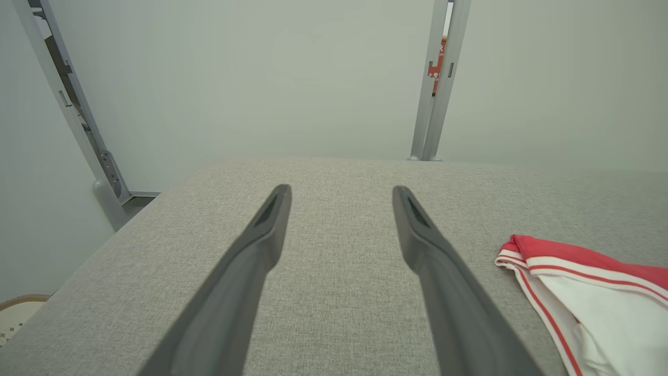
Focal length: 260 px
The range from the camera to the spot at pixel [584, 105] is 65.6 centimetres.
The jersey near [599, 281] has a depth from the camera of 20.3 centimetres.
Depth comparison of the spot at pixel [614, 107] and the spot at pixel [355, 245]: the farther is the spot at pixel [614, 107].
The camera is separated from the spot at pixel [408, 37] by 60.6 centimetres.
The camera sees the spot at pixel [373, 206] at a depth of 32.1 centimetres.
